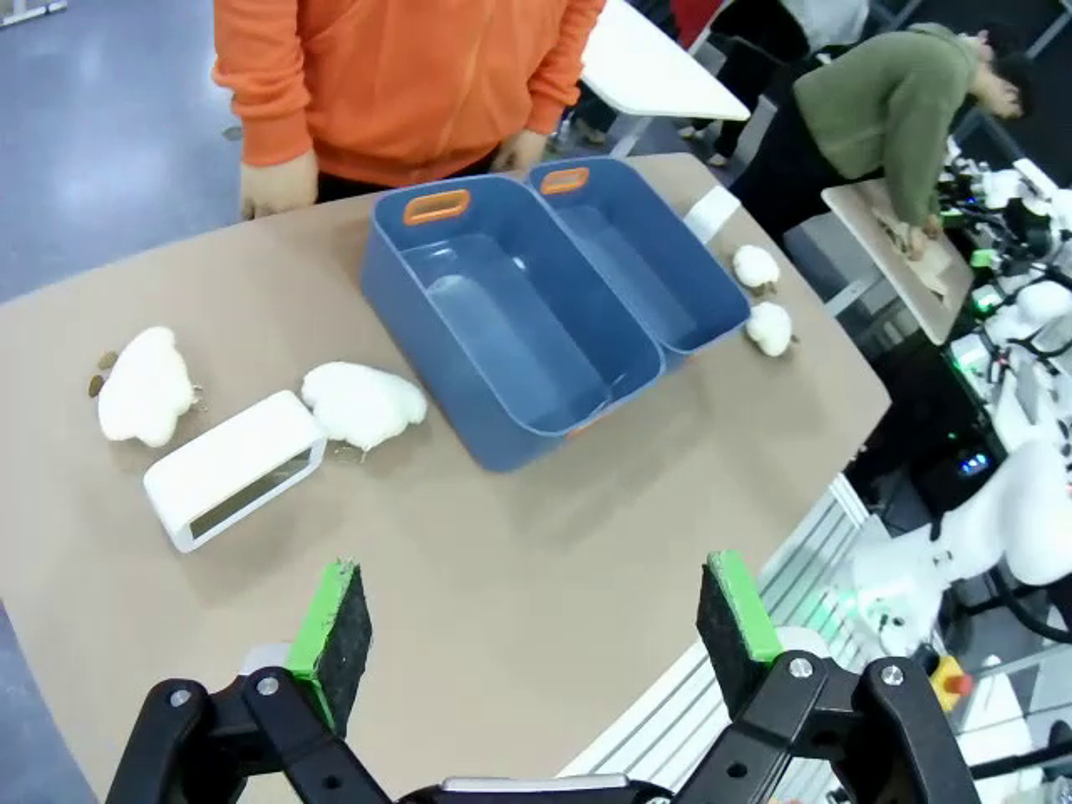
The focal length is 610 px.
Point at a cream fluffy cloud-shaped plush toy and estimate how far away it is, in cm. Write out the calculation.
Pixel: (362, 406)
Opposite edges: (301, 390), (417, 423)
Apparent size = √((417 − 301)² + (423 − 390)²) = 121 px
Physical size ≈ 10.5 cm
Depth = focal length × physical size / apparent size = 610 × 10.5 / 121 = 52.9 cm
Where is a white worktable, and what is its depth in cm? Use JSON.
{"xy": [639, 67], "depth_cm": 122.7}
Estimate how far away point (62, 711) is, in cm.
29.7
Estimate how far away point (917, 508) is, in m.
2.388
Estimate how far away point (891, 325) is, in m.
2.882
